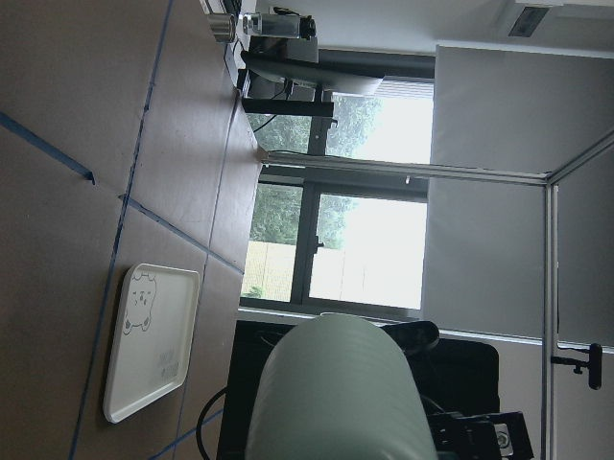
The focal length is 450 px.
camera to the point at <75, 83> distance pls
18.4 inches
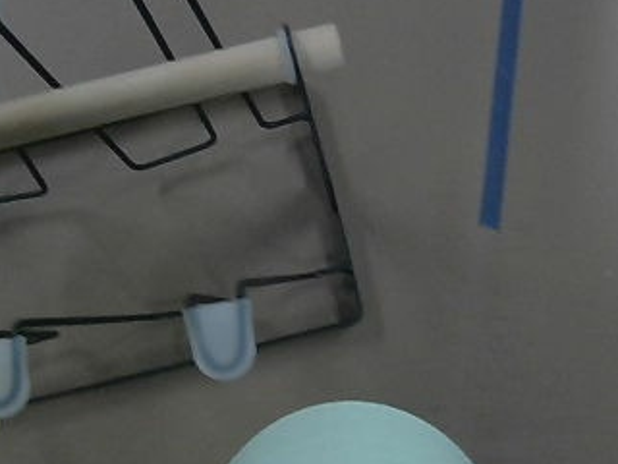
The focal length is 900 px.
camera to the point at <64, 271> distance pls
17.6 inches
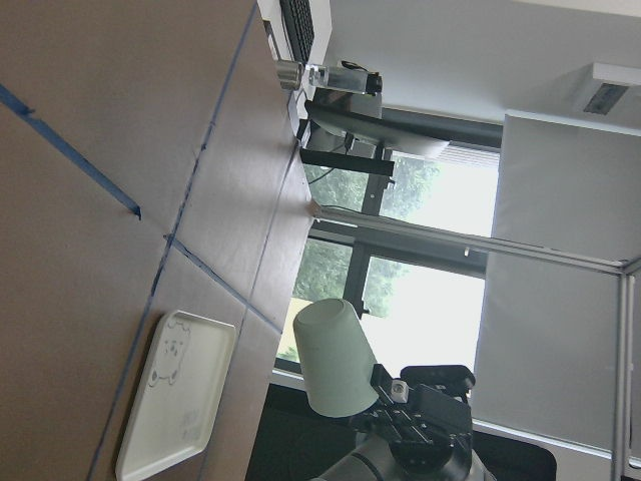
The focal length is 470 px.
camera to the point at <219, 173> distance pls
27.9 inches
